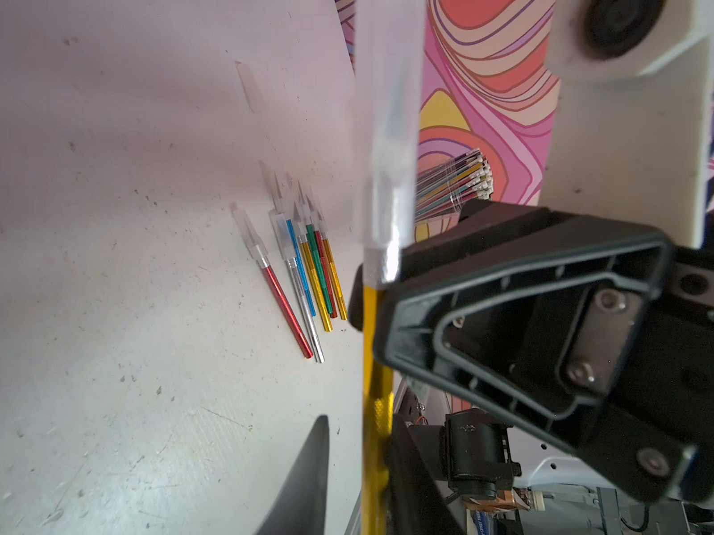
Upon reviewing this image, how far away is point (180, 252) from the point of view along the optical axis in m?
0.19

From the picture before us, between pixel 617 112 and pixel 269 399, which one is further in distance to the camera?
pixel 269 399

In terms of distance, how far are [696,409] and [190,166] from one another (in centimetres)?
26.6

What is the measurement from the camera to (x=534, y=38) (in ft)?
1.61

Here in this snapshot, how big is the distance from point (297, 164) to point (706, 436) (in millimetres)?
334

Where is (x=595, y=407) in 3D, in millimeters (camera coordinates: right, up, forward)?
(75, -41, 94)

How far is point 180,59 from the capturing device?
0.714 ft

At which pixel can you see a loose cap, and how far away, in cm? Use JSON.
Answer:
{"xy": [248, 85], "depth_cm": 28.0}

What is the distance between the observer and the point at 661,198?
0.315ft

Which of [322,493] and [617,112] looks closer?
[322,493]

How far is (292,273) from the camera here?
0.936ft

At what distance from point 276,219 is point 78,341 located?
0.543 feet

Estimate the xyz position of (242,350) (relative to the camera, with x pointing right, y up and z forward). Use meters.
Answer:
(-0.084, -0.057, 0.222)

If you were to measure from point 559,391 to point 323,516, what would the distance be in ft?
0.25

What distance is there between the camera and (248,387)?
0.725 ft

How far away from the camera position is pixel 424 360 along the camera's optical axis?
0.236 feet

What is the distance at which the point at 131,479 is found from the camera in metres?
0.15

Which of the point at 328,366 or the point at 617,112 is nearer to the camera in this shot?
the point at 617,112
